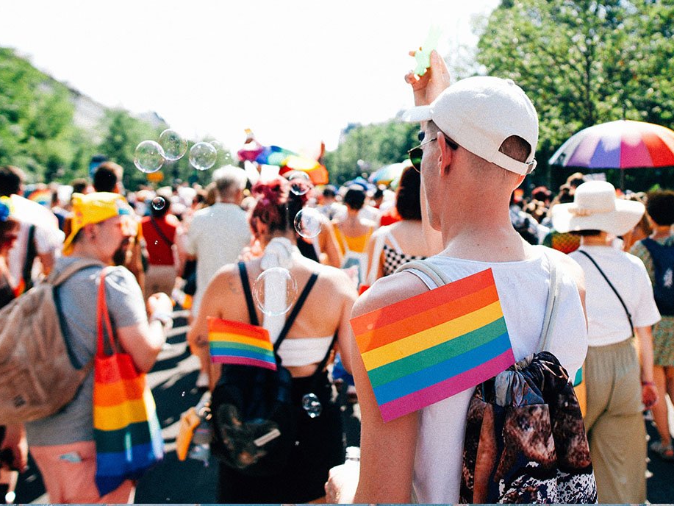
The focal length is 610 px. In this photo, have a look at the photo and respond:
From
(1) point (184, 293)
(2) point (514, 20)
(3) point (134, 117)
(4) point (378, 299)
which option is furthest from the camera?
(3) point (134, 117)

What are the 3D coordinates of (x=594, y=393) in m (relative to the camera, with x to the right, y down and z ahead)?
(1.34, 0.73, 3.15)

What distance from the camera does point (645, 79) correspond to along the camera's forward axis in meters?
15.0

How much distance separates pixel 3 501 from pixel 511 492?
3.79 metres

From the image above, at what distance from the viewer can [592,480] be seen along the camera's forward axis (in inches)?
46.3

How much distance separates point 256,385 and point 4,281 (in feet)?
7.14

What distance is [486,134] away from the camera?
1.28 meters

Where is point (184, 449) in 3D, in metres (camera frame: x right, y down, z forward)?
(-0.70, 0.91, 2.81)

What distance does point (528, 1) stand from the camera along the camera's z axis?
15990 millimetres

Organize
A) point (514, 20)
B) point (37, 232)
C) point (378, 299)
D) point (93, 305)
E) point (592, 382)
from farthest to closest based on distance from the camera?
point (514, 20), point (37, 232), point (592, 382), point (93, 305), point (378, 299)

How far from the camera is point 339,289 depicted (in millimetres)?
2705

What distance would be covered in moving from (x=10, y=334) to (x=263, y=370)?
1081 mm

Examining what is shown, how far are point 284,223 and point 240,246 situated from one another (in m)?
2.37

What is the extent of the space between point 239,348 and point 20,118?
42668mm

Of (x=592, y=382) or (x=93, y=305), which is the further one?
(x=592, y=382)

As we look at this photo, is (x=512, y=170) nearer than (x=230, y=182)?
Yes

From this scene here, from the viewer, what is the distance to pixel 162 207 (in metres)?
3.71

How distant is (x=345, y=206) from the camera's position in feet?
24.1

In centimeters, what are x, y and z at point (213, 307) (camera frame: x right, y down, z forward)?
(-54, 24, 270)

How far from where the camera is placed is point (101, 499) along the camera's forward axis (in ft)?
8.91

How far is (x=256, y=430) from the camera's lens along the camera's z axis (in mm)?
2359

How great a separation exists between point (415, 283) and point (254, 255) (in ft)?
5.65

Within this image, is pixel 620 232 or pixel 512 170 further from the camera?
pixel 620 232
